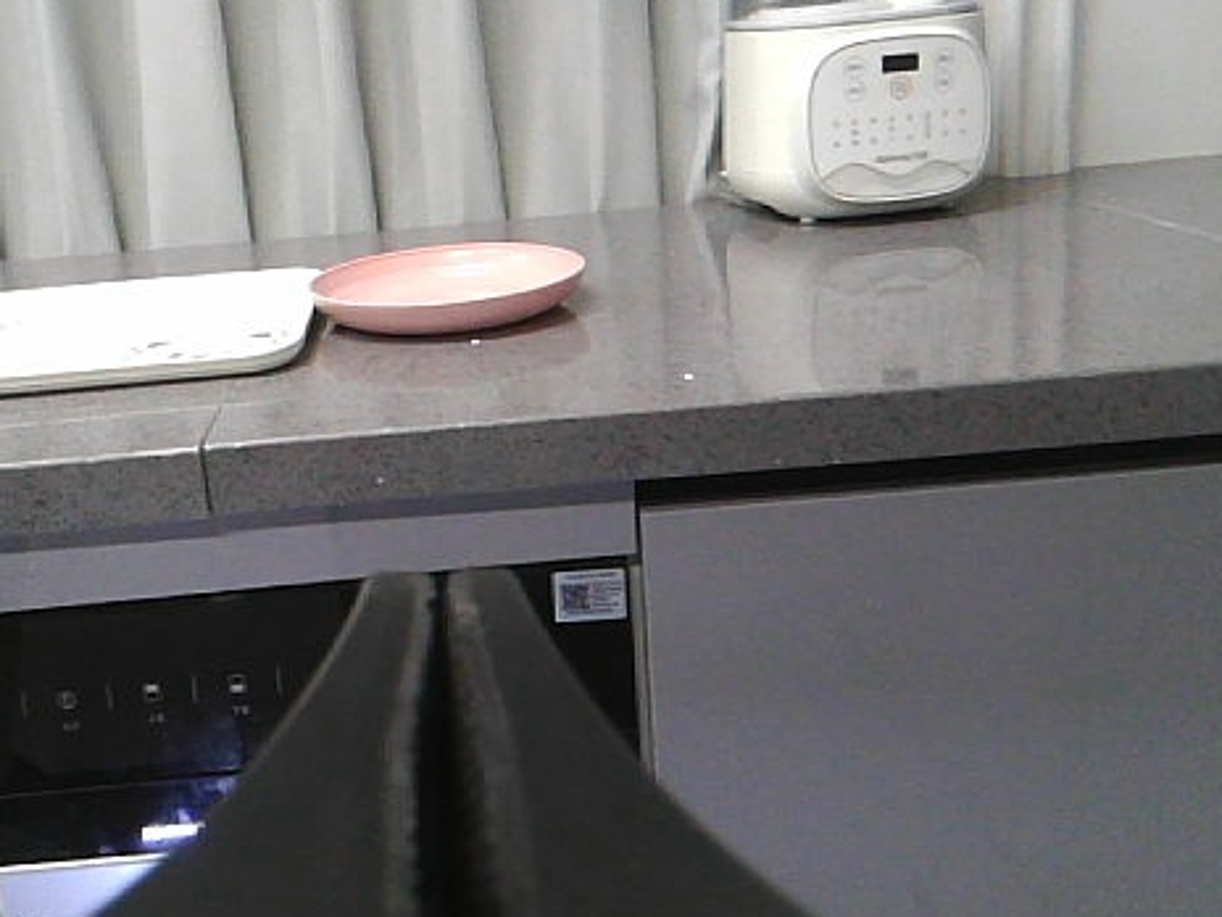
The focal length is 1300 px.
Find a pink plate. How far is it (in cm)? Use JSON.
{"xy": [385, 277], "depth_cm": 97.0}
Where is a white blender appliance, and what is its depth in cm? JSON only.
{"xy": [854, 64], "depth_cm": 101.5}
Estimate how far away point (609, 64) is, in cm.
124.3
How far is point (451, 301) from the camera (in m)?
0.849
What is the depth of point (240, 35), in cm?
126.8
